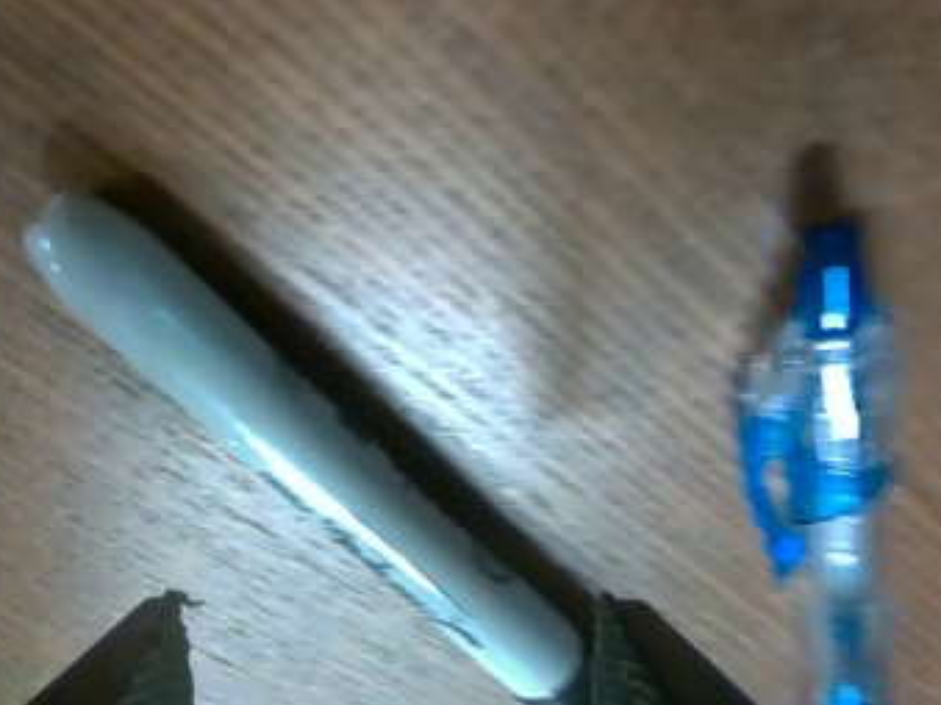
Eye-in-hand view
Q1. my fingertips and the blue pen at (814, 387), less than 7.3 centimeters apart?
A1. Yep.

